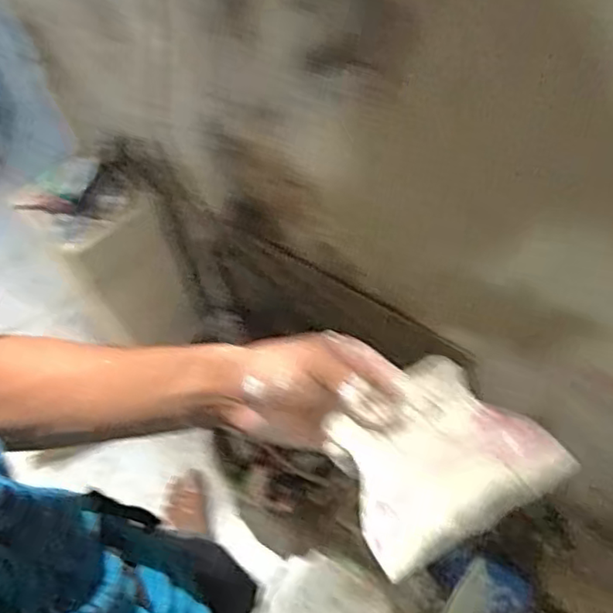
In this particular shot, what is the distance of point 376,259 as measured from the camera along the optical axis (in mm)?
998

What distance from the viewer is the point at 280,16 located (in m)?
0.740

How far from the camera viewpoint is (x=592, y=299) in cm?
78.8

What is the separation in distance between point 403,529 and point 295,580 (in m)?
1.157

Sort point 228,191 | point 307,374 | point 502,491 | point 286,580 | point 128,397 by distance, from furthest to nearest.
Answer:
1. point 286,580
2. point 228,191
3. point 128,397
4. point 307,374
5. point 502,491

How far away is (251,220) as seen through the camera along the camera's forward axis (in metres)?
1.153

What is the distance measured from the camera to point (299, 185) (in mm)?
990

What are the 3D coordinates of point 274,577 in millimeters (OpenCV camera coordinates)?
(-72, 606, 1405)

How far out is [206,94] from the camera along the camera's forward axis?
3.083ft

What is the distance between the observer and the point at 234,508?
1480mm

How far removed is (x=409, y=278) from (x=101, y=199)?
0.618 m

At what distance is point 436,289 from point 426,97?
33.1 centimetres

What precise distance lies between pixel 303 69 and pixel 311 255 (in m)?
0.404

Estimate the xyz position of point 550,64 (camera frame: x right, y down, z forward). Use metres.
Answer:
(0.238, -0.236, 0.592)

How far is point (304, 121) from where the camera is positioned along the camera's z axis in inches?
33.80

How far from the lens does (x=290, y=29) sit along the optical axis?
74.4cm

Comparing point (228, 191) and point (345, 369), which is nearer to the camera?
point (345, 369)

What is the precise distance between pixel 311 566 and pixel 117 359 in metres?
1.100

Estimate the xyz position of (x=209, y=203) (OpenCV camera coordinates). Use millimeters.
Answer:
(-184, -197, 1170)

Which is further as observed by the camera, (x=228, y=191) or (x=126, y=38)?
(x=228, y=191)

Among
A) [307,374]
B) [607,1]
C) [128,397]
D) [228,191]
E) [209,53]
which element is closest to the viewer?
[307,374]

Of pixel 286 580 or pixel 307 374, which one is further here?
pixel 286 580

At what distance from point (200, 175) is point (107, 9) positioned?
311 mm
